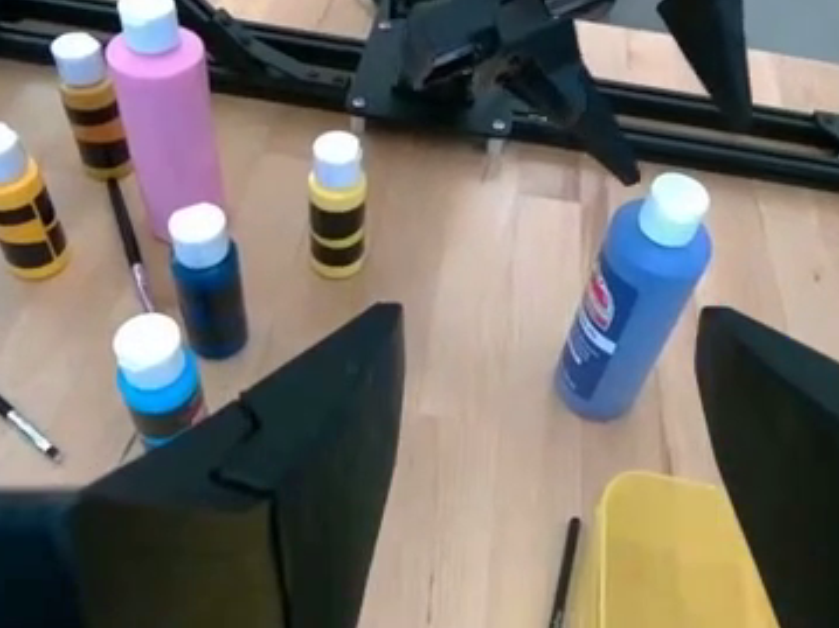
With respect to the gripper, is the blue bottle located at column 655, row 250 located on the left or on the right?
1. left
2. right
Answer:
2. right
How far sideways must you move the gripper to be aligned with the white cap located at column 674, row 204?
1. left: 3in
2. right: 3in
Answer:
2. right: 3in
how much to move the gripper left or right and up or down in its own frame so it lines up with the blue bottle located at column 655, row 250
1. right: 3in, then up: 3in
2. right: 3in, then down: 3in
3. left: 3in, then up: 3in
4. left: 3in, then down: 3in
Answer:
2. right: 3in, then down: 3in
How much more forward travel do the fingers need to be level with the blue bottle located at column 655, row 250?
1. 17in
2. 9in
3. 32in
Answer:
2. 9in
